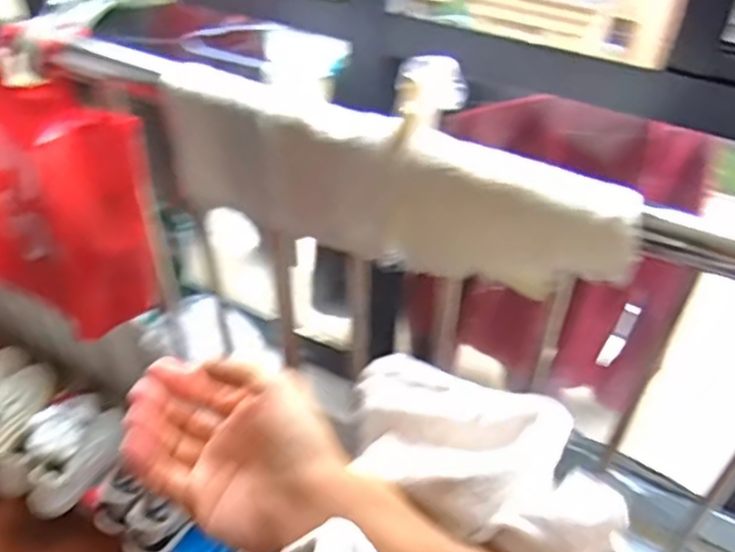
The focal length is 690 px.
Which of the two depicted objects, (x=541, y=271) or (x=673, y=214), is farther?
(x=541, y=271)

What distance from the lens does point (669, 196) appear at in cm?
98.8

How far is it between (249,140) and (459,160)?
264 millimetres

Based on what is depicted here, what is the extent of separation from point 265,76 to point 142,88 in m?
0.303

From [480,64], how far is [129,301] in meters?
0.694

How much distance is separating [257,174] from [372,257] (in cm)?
18.0

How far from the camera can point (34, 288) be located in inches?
44.82

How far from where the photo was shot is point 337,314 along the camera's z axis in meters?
1.359

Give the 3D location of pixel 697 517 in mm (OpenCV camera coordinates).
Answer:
(524, 384, 1087)

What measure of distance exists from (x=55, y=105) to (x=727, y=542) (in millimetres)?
1211

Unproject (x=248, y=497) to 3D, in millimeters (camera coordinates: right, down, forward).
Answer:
(-63, 116, 358)

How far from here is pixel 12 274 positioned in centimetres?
114.7

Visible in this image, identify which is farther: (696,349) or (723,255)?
(696,349)

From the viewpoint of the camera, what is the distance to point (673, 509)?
1092 millimetres

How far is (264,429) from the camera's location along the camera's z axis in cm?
36.6

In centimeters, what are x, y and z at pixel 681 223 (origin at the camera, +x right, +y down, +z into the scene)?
(30.7, -5.1, 68.0)

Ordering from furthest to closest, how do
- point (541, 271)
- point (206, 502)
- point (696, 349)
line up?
point (696, 349)
point (541, 271)
point (206, 502)

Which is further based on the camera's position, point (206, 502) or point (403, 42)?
point (403, 42)

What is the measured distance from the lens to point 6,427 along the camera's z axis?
1.498 metres

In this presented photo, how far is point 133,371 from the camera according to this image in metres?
1.445

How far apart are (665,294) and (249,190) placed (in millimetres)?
693

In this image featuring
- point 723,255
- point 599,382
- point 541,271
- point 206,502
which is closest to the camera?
point 206,502

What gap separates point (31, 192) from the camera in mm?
1079
